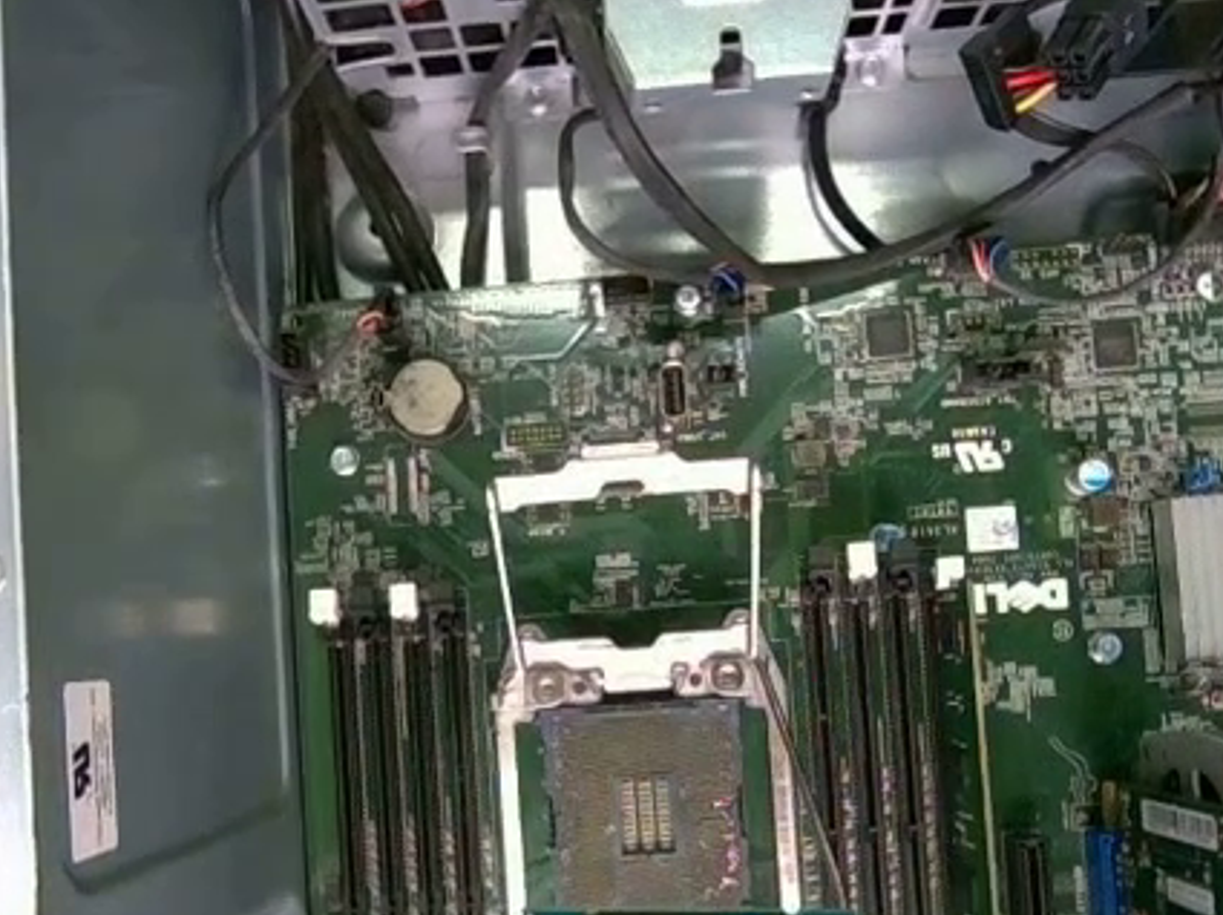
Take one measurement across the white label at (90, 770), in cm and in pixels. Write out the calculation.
Actual span: about 3.0 cm
Opposite edges: (86, 682), (95, 854)
Span in the image = sqrt((95 - 86)^2 + (854 - 682)^2) = 172 px
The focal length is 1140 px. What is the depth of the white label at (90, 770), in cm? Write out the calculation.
Depth = focal length * actual span / span in the image = 1140 * 3.0 / 172 = 19.9 cm
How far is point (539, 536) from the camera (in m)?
0.303
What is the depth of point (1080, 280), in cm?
29.7
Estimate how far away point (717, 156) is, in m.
0.318
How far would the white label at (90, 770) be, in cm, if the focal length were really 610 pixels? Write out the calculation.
Depth = focal length * actual span / span in the image = 610 * 3.0 / 172 = 10.6 cm
